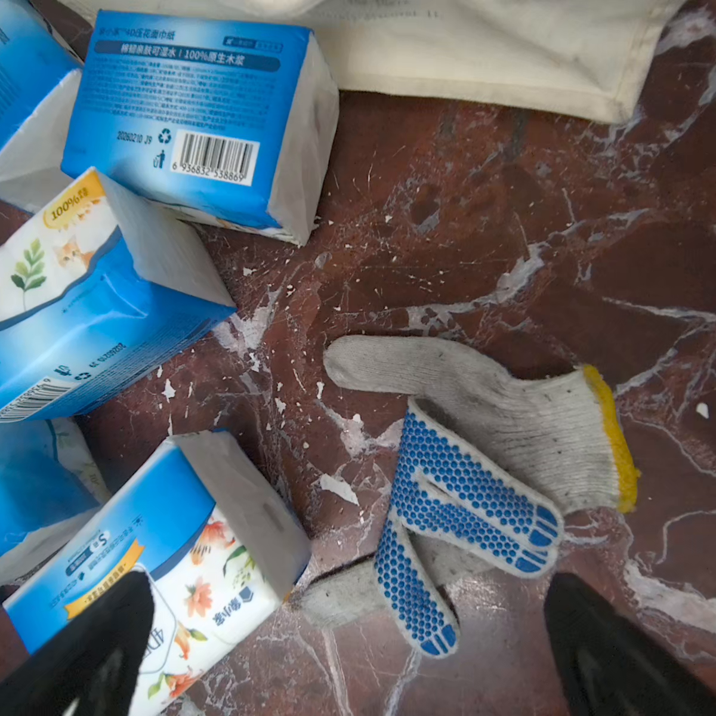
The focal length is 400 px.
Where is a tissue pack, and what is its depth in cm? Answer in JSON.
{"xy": [198, 523], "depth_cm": 19.0}
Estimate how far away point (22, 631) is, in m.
0.207
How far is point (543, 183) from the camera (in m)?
0.237
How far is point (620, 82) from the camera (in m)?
0.216
